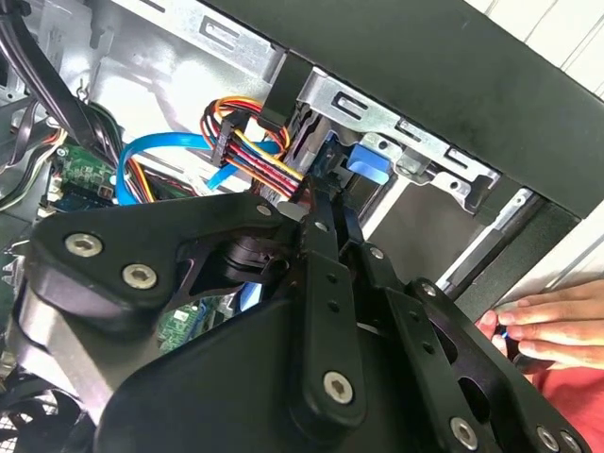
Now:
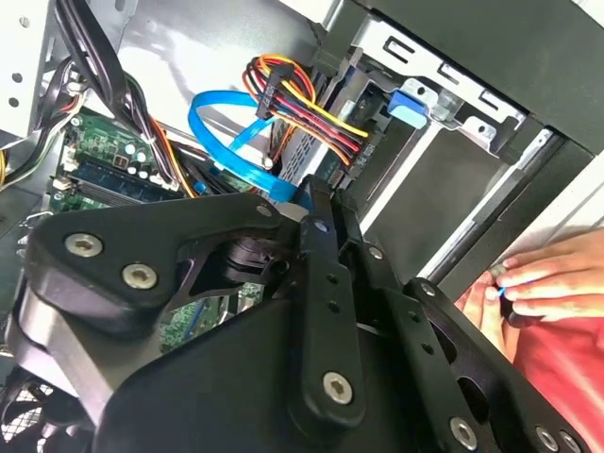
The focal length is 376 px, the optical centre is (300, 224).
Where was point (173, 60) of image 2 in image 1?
[160, 93]
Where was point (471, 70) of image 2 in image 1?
[431, 128]
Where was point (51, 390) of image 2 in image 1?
[31, 416]
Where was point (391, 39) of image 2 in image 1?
[340, 94]
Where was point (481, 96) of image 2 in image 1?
[447, 154]
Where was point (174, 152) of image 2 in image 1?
[150, 187]
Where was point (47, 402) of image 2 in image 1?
[24, 430]
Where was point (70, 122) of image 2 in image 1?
[55, 152]
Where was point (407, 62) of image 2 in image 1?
[360, 118]
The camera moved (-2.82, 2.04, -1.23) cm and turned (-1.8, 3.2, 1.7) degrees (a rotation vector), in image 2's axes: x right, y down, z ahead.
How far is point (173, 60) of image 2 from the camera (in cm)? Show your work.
Same point in image 1: (160, 93)
Lens distortion: small
With the camera's turn undone = (160, 93) rotated by (1.8, -3.2, -1.7) degrees = (130, 81)
Shift in x = 130 − 173 = -43 px
Pixels from centre = 130 − 300 = -170 px
Depth = (focal length × move right − pixels from centre × move ahead) ÷ shift = (376 × (-2.82) − (-170) × (-1.23)) ÷ (-43) = (-1060.32 − 209.1) ÷ (-43) = -1269.42 ÷ (-43) = 29.5 cm
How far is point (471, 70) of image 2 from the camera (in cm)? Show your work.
Same point in image 1: (431, 128)
Lens distortion: small
With the camera's turn undone = (431, 128) rotated by (1.8, -3.2, -1.7) degrees = (406, 114)
Shift in x = 406 − 471 = -65 px
Pixels from centre = 406 − 300 = 106 px
Depth = (focal length × move right − pixels from centre × move ahead) ÷ shift = (376 × (-2.82) − 106 × (-1.23)) ÷ (-65) = (-1060.32 − (-130.38)) ÷ (-65) = -929.94 ÷ (-65) = 14.3 cm
